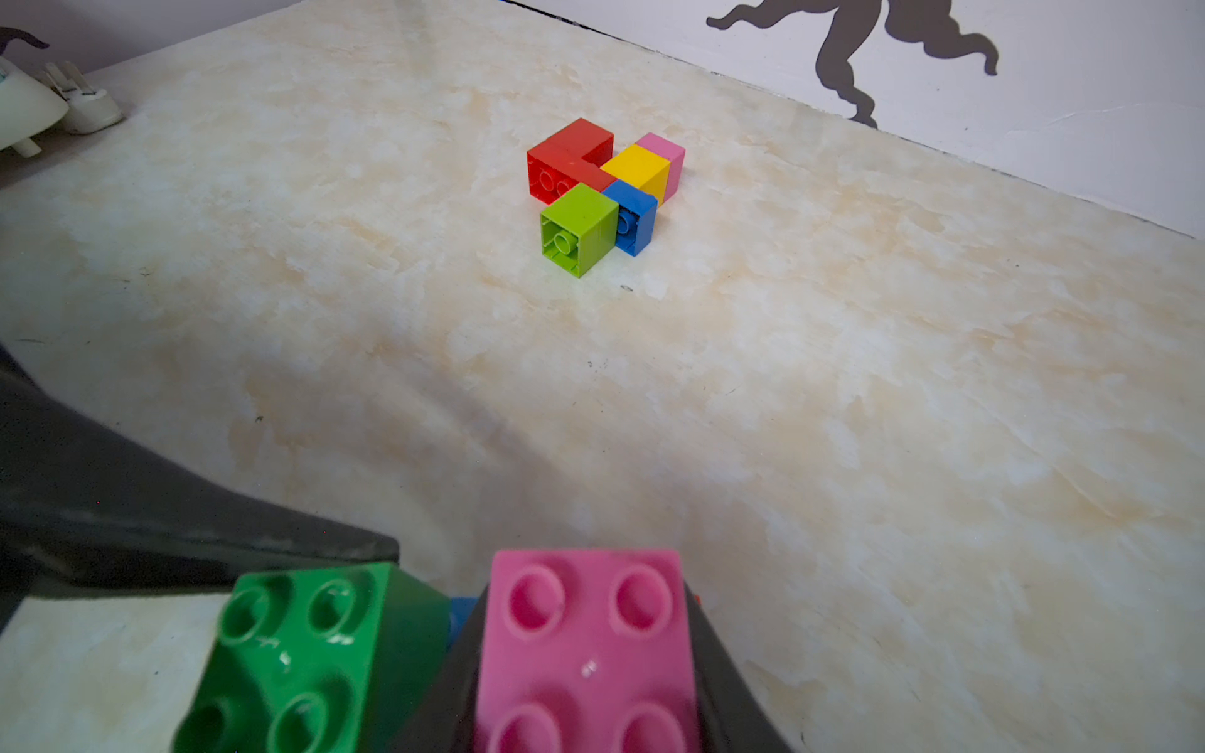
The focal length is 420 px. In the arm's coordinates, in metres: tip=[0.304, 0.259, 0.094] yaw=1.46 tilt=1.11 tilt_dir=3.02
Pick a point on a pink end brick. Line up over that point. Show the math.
Pink end brick: pixel (587, 665)
Spot straight below the gripper: (589, 602)
Gap right in the picture ≈ -0.001 m
Gap up in the picture ≈ -0.013 m
Picture right, in the arm's axes = (cos(yaw), sin(yaw)) = (cos(1.46), sin(1.46)) = (0.111, 0.994)
Picture up, in the arm's axes = (-sin(yaw), cos(yaw)) = (-0.994, 0.111)
Move = gap right × picture right + gap up × picture up = -0.001 × (0.111, 0.994) + (-0.013) × (-0.994, 0.111) = (0.013, -0.002) m
Goal = tip + move = (0.304, 0.259) + (0.013, -0.002) = (0.317, 0.257) m
Distance to move = √(0.013² + (-0.002)²) = 0.013 m
Lined up before moving (within 0.02 m)? 0.013 < 0.02, so yes
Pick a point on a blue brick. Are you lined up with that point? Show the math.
Blue brick: pixel (637, 205)
Spot straight below the gripper: (589, 602)
Gap right in the picture ≈ 0.030 m
Gap up in the picture ≈ 0.212 m
Picture right, in the arm's axes = (cos(yaw), sin(yaw)) = (cos(1.46), sin(1.46)) = (0.111, 0.994)
Picture up, in the arm's axes = (-sin(yaw), cos(yaw)) = (-0.994, 0.111)
Move = gap right × picture right + gap up × picture up = 0.030 × (0.111, 0.994) + 0.212 × (-0.994, 0.111) = (-0.207, 0.053) m
Goal = tip + move = (0.304, 0.259) + (-0.207, 0.053) = (0.097, 0.312) m
Distance to move = √((-0.207)² + 0.053²) = 0.214 m
Lined up (within 0.02 m)? 0.214 ≥ 0.02, so no
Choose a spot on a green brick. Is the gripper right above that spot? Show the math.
Green brick: pixel (579, 221)
Spot straight below the gripper: (589, 602)
Gap right in the picture ≈ -0.006 m
Gap up in the picture ≈ 0.196 m
Picture right, in the arm's axes = (cos(yaw), sin(yaw)) = (cos(1.46), sin(1.46)) = (0.111, 0.994)
Picture up, in the arm's axes = (-sin(yaw), cos(yaw)) = (-0.994, 0.111)
Move = gap right × picture right + gap up × picture up = -0.006 × (0.111, 0.994) + 0.196 × (-0.994, 0.111) = (-0.195, 0.016) m
Goal = tip + move = (0.304, 0.259) + (-0.195, 0.016) = (0.109, 0.275) m
Distance to move = √((-0.195)² + 0.016²) = 0.196 m
Lined up (within 0.02 m)? 0.196 ≥ 0.02, so no
